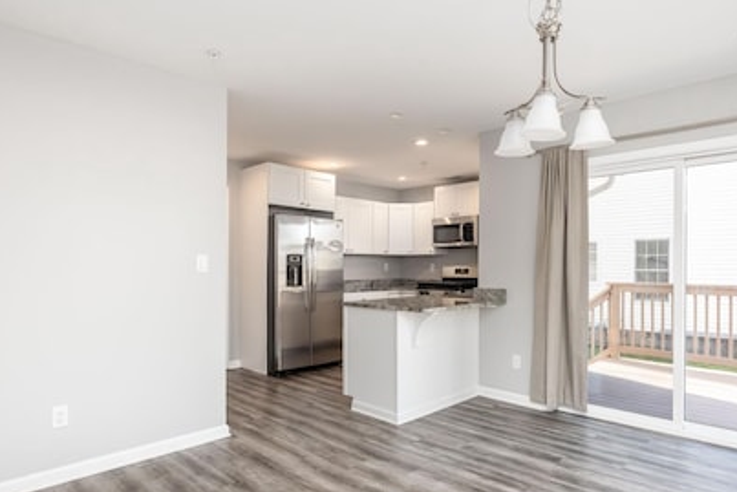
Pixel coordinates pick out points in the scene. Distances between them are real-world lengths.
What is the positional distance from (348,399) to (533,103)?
11.1 ft

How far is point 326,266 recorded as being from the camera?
5.92m

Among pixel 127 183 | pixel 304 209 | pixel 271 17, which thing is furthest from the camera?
pixel 304 209

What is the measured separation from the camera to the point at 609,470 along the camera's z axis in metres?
2.77

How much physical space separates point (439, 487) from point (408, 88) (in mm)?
2707

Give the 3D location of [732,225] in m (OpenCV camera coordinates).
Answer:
(2.61, -0.14, 3.15)

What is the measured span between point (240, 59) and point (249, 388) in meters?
3.22

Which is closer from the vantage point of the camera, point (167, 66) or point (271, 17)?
point (271, 17)

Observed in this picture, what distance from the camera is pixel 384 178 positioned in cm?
711

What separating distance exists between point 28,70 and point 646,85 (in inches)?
155

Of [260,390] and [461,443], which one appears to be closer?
[461,443]

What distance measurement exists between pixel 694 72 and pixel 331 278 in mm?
4261

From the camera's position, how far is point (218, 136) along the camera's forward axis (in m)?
3.67

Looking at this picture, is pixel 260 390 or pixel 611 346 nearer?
pixel 611 346

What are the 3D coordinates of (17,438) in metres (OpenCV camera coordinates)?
(-1.91, 1.07, 2.84)

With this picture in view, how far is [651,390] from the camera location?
11.8ft

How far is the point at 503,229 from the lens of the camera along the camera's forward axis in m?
4.40

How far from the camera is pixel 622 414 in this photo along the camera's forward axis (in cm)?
359

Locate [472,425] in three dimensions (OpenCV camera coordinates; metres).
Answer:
(0.85, 1.44, 3.70)

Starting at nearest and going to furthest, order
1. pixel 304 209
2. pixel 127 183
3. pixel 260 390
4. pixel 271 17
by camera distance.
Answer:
pixel 271 17 < pixel 127 183 < pixel 260 390 < pixel 304 209

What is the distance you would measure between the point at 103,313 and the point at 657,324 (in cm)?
392

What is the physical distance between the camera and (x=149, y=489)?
281 centimetres

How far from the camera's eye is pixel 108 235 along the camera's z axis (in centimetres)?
319
